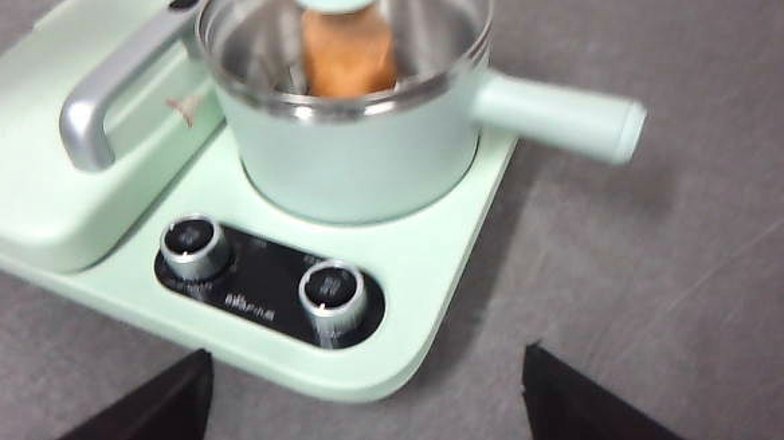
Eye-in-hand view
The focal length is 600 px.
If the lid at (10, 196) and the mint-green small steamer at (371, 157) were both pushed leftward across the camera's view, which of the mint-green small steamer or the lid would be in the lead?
the lid

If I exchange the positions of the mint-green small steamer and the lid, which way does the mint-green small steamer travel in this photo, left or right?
left

